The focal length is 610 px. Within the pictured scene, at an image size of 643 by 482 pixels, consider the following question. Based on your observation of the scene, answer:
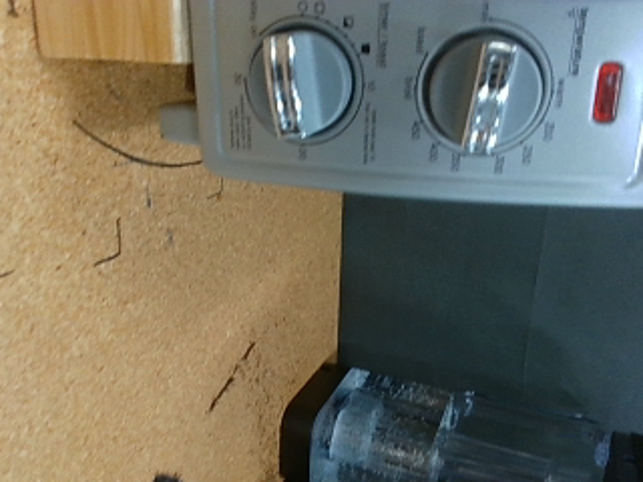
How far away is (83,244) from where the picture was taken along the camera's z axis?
0.288 metres

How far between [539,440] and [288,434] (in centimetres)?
23.4

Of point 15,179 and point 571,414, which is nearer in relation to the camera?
point 15,179

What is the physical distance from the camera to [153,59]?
229mm

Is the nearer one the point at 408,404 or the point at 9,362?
the point at 9,362

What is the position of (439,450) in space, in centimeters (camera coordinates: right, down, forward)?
(9.8, 19.2, 55.8)

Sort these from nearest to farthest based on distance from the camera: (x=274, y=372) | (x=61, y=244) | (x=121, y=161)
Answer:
1. (x=61, y=244)
2. (x=121, y=161)
3. (x=274, y=372)

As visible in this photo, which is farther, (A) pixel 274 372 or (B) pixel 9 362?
(A) pixel 274 372

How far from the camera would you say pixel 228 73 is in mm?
222

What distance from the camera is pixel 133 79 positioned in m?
0.303

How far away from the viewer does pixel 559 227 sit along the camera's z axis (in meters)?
0.540

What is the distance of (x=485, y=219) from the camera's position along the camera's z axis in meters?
0.564

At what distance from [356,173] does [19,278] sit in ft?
0.487

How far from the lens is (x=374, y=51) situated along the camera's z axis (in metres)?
0.205

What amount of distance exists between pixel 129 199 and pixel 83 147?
4.2 centimetres

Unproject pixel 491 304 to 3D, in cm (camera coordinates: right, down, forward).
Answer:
(15.3, 6.3, 58.9)

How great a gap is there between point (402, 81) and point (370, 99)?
0.49 inches

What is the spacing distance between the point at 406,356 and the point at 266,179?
1.487 feet

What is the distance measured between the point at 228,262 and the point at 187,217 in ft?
0.201

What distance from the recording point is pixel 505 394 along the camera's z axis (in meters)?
0.619

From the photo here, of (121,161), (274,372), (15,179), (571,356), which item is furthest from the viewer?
(571,356)

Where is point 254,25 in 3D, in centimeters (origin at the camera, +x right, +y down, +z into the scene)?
(-2.7, -7.4, 21.4)

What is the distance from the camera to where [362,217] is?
0.612 metres
